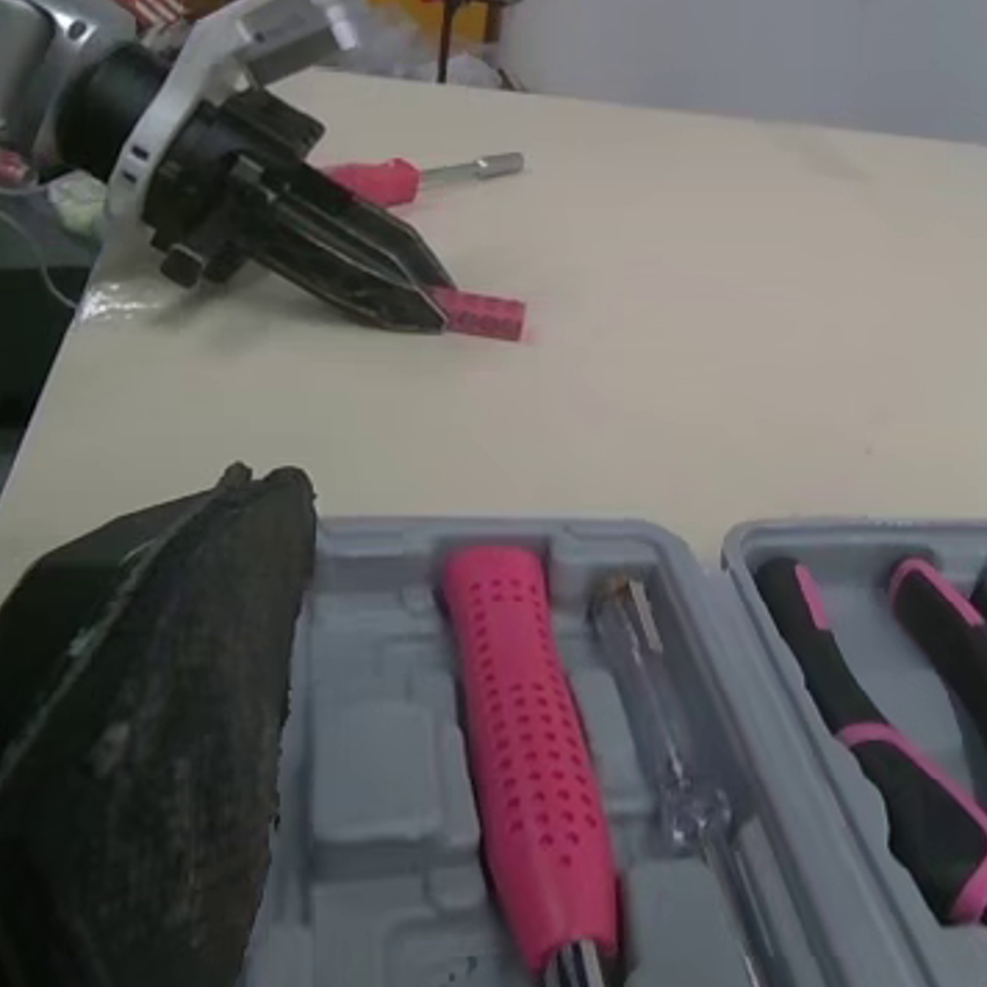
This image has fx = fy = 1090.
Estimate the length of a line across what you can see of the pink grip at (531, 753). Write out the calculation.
Actual size ≈ 2.1 cm
Edges: (476, 766), (584, 741)
Size in the image = √((584 - 476)² + (766 - 741)²) = 111 px
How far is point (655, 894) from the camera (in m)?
0.183
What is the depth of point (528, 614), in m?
0.236
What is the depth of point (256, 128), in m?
0.367
